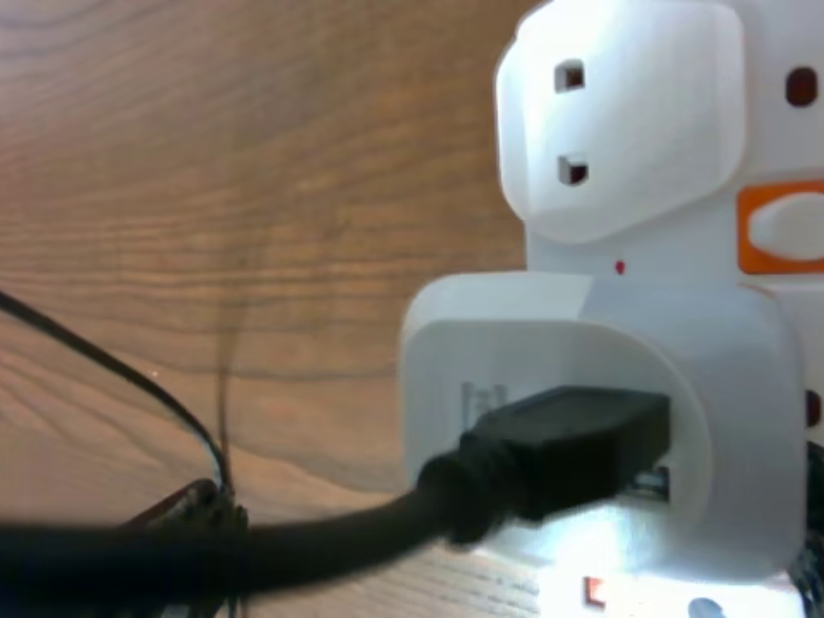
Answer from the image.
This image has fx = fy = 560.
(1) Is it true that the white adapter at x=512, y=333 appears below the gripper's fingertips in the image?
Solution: No.
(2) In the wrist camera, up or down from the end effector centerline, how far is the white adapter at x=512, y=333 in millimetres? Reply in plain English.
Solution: About 32 mm up.
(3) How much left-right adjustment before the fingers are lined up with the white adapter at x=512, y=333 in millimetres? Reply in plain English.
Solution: 5 mm to the right to line up with the white adapter at x=512, y=333.
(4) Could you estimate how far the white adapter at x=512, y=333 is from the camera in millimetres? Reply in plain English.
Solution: I'd estimate 84 mm.
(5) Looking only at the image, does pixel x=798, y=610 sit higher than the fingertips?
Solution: No.
